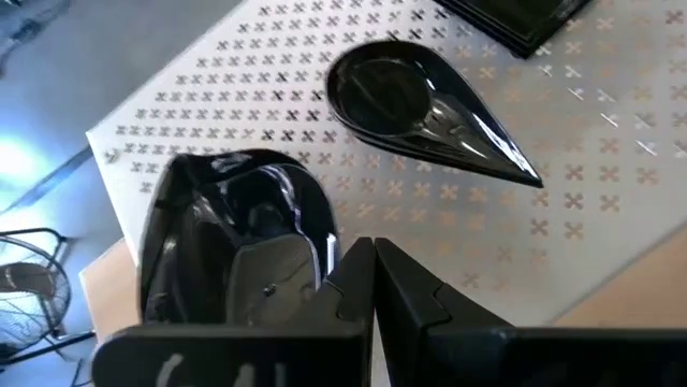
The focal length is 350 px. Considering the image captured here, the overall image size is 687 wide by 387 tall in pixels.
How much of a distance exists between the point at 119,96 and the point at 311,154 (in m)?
1.993

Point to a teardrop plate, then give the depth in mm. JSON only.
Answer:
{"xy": [423, 102], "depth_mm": 141}

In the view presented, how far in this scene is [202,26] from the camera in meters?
1.708

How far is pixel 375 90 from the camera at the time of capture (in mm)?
147

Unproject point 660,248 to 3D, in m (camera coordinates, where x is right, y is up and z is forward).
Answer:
(0.108, -0.018, 0.118)

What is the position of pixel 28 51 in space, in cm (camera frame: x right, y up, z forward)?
(-195.1, 89.1, 211.6)

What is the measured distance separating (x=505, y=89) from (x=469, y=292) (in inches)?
3.35

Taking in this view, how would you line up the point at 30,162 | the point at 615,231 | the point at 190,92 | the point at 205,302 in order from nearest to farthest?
the point at 615,231, the point at 205,302, the point at 190,92, the point at 30,162

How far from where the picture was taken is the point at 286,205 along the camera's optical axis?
144 mm

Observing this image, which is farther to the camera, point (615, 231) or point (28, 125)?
point (28, 125)

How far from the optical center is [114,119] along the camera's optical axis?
21.3 centimetres

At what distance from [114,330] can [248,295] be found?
0.298 m

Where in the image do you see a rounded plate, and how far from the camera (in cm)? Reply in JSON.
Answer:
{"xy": [232, 232], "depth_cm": 14.9}

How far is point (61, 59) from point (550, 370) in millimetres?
2682

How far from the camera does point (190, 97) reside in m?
0.200

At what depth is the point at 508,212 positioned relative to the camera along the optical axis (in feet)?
0.431

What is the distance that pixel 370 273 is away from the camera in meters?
0.080

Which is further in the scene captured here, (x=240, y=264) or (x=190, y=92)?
(x=190, y=92)

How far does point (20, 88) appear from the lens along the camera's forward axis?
6.629 feet
